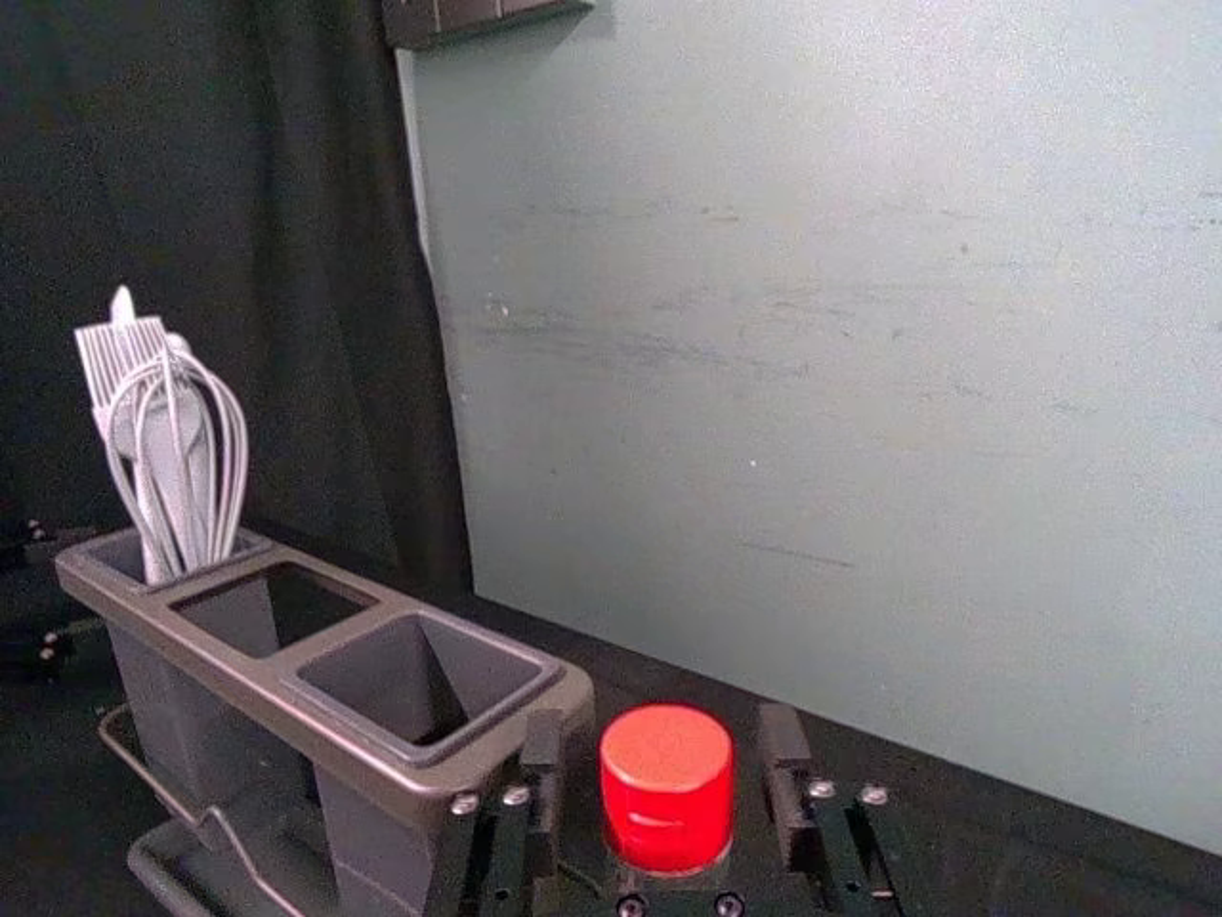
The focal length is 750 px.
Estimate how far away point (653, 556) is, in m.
0.862
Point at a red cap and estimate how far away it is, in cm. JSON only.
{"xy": [665, 784], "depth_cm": 15.4}
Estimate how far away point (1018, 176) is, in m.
0.555
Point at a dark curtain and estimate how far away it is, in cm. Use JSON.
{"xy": [209, 209], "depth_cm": 79.6}
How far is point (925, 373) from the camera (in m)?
0.635
